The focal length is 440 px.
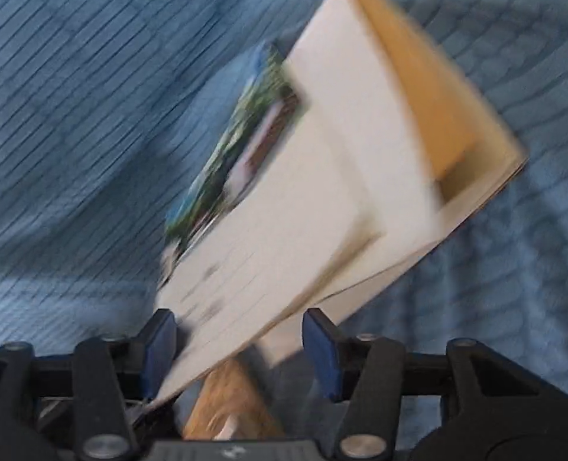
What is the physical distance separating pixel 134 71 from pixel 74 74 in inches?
2.00

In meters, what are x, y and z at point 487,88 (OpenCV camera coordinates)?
(0.093, -0.062, 0.175)

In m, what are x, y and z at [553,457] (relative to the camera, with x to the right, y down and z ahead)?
(0.042, 0.034, 0.051)

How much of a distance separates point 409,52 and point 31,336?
0.493 m

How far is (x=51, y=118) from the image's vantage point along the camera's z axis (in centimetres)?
32.1

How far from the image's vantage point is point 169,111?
1.202 ft

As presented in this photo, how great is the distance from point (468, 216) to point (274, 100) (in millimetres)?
147

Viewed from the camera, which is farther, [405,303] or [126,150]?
[126,150]

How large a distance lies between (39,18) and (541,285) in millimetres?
367

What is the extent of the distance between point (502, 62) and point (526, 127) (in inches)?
1.27

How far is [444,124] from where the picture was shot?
0.184m

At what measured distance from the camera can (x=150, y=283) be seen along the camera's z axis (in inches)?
17.52

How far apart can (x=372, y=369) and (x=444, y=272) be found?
0.423 feet

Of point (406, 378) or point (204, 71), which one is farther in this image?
point (204, 71)

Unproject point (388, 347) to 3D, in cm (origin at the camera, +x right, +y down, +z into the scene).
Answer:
(2.4, 2.6, 9.3)

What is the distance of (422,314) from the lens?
206mm

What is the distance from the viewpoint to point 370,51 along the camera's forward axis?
0.210 metres

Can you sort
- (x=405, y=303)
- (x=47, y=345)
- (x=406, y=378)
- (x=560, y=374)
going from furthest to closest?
(x=47, y=345), (x=405, y=303), (x=560, y=374), (x=406, y=378)

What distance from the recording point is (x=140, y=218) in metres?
0.407

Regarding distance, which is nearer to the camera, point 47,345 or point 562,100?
point 562,100

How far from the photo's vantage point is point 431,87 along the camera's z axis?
0.187 metres

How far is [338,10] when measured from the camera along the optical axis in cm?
22.8

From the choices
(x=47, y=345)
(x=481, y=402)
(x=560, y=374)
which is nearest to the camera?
(x=481, y=402)
